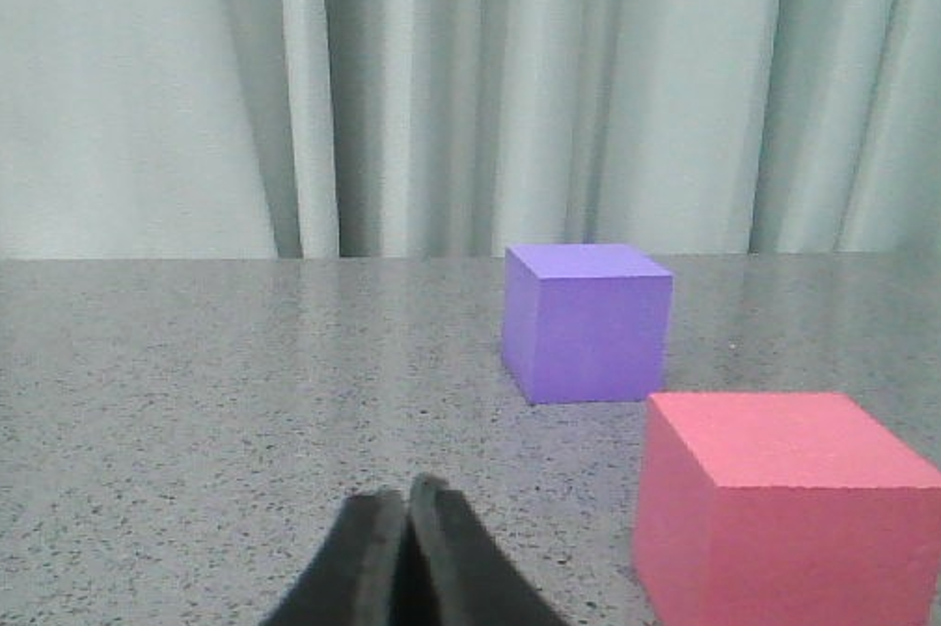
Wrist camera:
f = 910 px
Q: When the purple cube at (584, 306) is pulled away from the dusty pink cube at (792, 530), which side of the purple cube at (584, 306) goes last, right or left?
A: right
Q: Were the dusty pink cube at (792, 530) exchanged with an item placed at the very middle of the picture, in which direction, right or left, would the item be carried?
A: right
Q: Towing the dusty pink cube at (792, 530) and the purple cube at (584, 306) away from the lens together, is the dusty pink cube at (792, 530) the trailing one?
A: yes
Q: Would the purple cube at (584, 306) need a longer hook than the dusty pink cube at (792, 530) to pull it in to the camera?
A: yes
